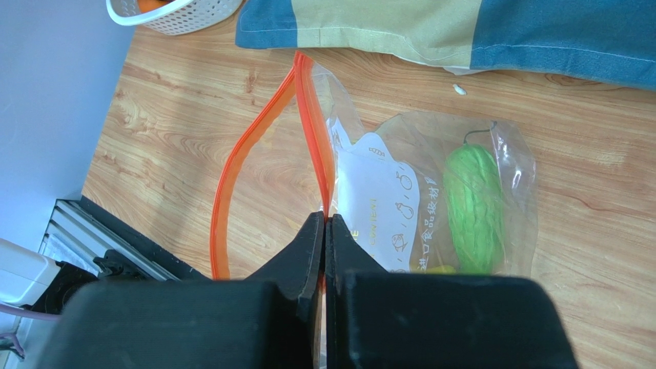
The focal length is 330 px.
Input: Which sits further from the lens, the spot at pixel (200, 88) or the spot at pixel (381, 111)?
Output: The spot at pixel (200, 88).
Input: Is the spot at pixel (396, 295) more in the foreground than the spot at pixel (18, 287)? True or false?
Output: True.
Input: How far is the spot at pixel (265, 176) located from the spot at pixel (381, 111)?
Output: 17.5 centimetres.
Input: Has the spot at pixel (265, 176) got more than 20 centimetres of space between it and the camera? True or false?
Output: True.
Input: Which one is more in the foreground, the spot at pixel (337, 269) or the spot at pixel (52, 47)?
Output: The spot at pixel (337, 269).
